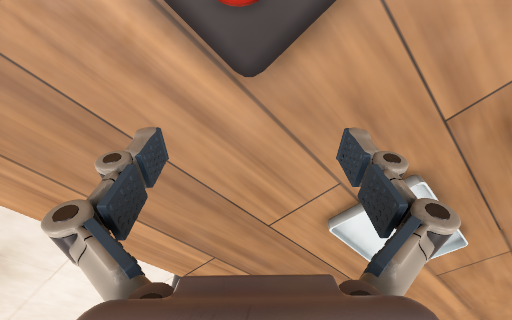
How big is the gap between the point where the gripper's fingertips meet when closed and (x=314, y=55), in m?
0.119

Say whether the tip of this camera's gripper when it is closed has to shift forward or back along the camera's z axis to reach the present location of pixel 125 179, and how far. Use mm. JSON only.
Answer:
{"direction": "back", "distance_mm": 43}

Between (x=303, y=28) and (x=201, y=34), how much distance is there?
2.81 inches

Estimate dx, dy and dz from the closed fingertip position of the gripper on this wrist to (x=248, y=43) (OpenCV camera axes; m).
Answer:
(-0.004, -0.070, 0.018)

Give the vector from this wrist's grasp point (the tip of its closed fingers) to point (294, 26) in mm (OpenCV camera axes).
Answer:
(28, -79, 14)

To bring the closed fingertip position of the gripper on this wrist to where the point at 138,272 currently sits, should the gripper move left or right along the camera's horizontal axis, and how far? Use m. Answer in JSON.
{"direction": "left", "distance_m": 0.034}

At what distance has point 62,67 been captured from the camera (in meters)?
0.208

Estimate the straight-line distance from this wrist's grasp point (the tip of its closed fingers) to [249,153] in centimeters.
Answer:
13.1

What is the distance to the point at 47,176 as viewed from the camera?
28.7cm

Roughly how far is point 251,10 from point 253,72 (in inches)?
1.59

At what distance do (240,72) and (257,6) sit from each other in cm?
4.5

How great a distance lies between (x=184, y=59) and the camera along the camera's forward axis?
0.673 ft

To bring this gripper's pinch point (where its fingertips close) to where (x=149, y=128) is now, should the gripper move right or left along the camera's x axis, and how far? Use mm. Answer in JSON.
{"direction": "left", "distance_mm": 58}

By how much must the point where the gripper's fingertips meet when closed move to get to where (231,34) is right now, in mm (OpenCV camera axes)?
(-15, -74, 14)

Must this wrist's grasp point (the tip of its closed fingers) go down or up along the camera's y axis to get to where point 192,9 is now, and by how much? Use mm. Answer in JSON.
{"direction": "up", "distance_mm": 86}

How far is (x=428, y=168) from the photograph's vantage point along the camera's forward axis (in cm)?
28.9

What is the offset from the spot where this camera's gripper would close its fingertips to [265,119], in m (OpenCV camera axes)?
(0.012, -0.033, 0.104)

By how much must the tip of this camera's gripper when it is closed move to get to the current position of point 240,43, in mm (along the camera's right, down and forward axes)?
(-9, -70, 18)

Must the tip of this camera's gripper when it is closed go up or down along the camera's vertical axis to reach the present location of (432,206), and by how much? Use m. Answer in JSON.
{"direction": "down", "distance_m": 0.028}

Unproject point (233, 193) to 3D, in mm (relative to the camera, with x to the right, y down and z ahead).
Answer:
(-31, 46, 311)
